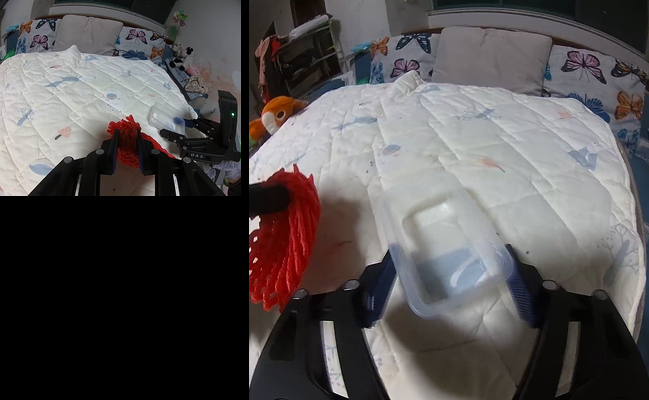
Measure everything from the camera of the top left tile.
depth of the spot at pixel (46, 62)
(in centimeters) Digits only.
26.2
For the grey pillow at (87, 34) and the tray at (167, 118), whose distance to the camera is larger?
grey pillow
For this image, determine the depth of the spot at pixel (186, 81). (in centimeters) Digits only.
92.5
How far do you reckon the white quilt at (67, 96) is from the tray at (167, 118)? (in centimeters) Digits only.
23.8
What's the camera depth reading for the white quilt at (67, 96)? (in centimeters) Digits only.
20.0
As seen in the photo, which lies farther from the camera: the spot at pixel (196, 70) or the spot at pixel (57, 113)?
spot at pixel (196, 70)
